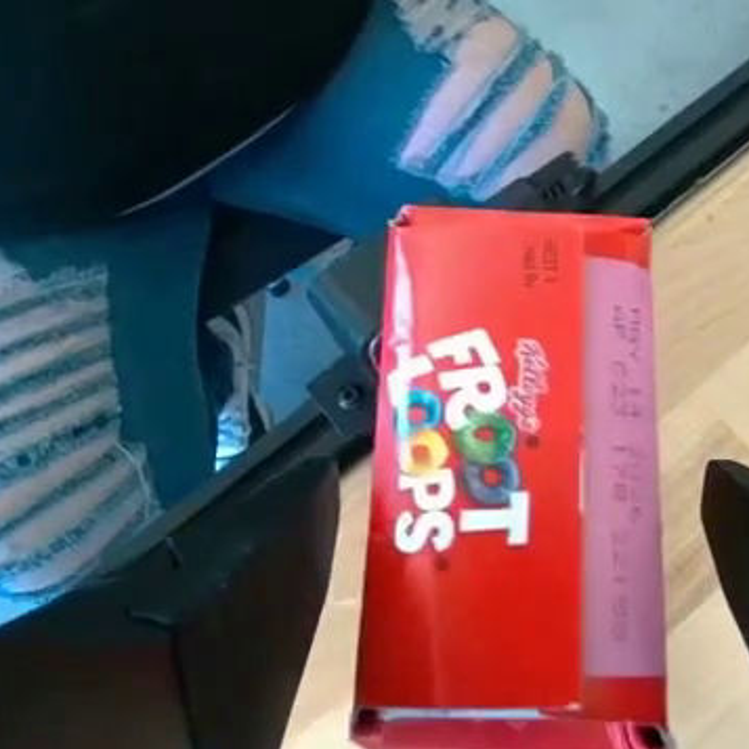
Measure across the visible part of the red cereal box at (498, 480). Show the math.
Actual span ≈ 3.6 cm
Endpoints: (375, 479), (658, 483)
Span in the image = √((658 - 375)² + (483 - 479)²) = 283 px
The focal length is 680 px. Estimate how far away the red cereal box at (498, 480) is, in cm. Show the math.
Distance = focal length × actual span / span in the image = 680 × 3.6 / 283 = 8.7 cm
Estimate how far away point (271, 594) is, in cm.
7.8
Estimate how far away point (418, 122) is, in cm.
50.1
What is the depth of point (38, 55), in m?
0.37
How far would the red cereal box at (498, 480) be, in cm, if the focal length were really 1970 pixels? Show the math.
Distance = focal length × actual span / span in the image = 1970 × 3.6 / 283 = 25.1 cm
